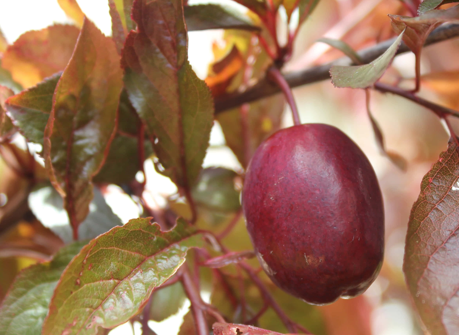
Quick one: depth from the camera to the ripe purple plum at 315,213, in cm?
12.2 centimetres.
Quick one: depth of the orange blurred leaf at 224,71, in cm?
17.5 centimetres.
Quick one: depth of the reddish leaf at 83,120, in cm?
14.4 centimetres.
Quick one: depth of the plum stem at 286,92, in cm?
15.0 centimetres.
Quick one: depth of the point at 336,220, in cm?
12.2 centimetres.
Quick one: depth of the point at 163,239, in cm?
13.2 centimetres.
